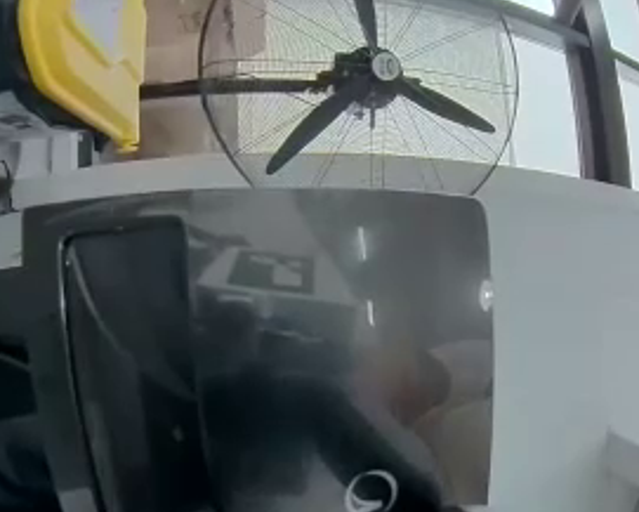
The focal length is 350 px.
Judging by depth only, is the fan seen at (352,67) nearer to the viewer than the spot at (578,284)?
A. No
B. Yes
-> B. Yes
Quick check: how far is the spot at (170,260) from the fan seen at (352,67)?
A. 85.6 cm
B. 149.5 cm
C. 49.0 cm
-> A. 85.6 cm
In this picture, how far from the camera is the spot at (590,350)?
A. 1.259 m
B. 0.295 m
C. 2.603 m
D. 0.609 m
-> A. 1.259 m
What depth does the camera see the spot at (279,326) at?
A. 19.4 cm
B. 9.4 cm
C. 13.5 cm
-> B. 9.4 cm
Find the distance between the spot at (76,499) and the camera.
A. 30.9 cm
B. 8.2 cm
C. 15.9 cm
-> B. 8.2 cm
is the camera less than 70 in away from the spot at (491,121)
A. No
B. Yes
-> B. Yes
